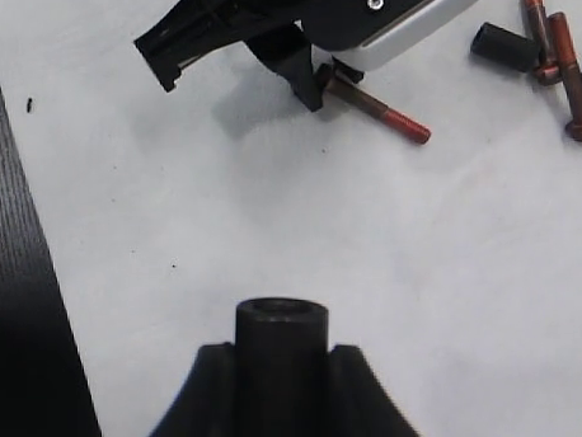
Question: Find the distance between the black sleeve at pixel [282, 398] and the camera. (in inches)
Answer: That's 4.1 inches.

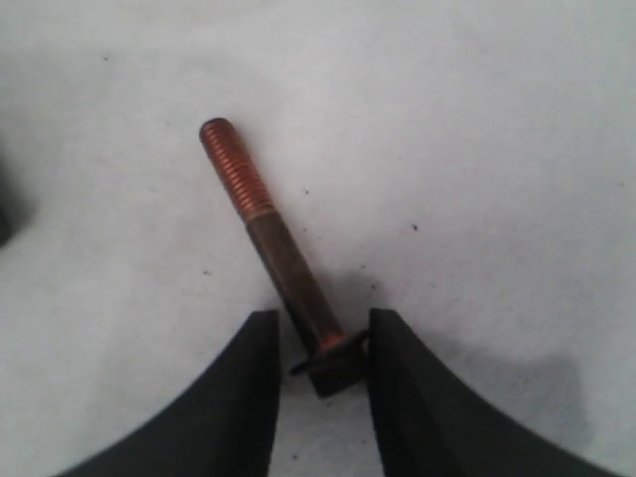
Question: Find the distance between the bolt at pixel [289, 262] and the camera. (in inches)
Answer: That's 4.6 inches.

